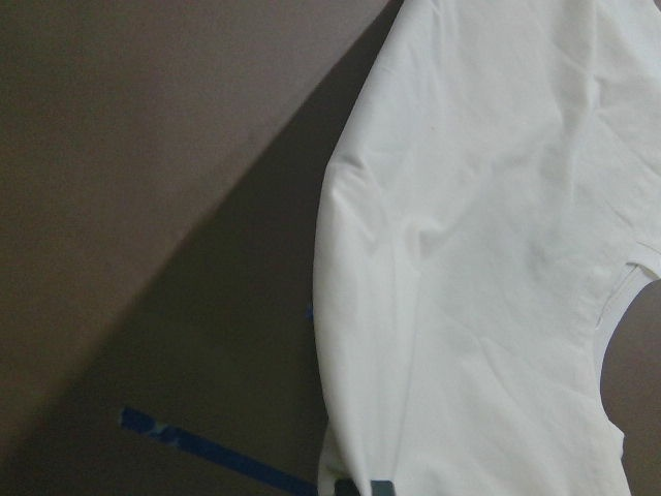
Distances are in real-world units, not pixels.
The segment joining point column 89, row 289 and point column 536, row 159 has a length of 0.298 m.
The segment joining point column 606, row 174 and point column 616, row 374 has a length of 0.166 m.
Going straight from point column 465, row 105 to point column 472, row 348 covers 0.154 m.
